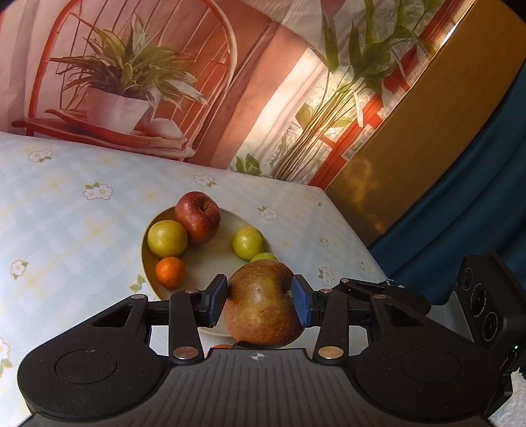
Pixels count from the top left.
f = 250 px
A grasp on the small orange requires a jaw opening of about 3.3 centimeters.
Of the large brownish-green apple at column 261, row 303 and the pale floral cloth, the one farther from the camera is the pale floral cloth.
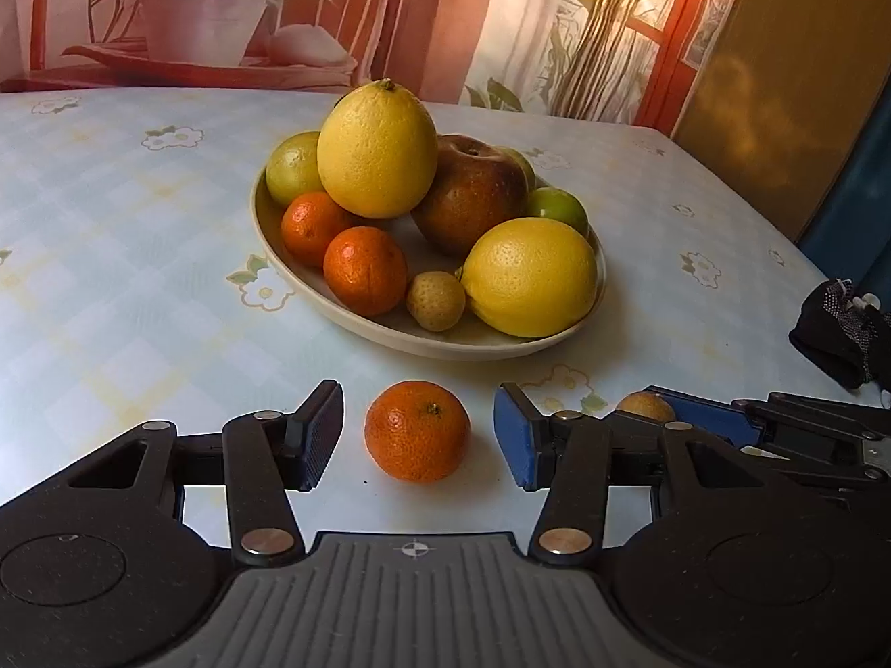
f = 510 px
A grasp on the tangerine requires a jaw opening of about 3.7 centimeters.
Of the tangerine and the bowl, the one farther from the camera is the bowl.
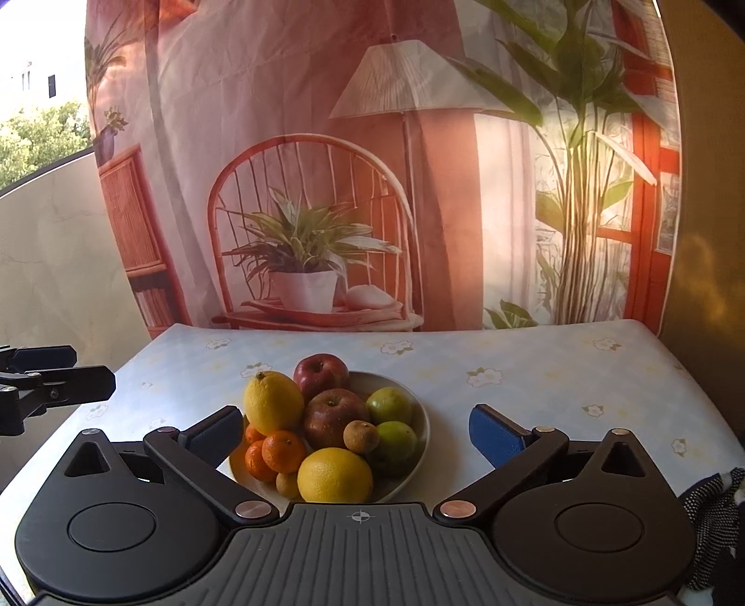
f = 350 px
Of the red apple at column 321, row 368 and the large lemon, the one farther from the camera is the red apple.
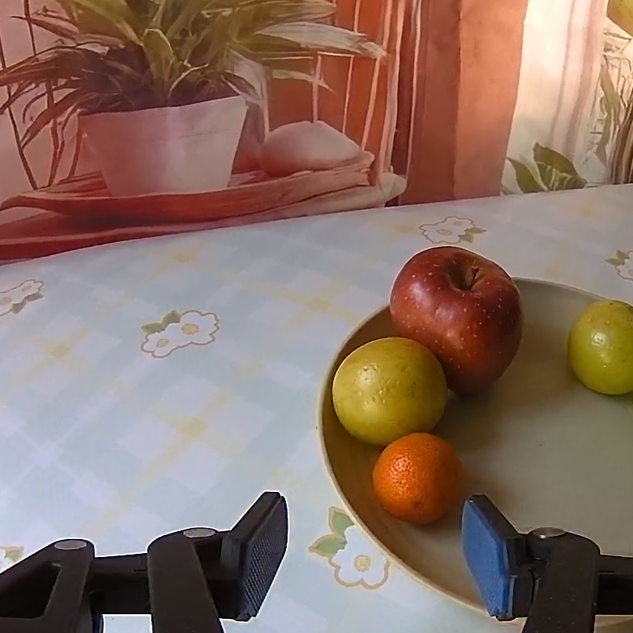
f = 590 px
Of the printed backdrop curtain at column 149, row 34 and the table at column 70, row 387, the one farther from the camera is the printed backdrop curtain.
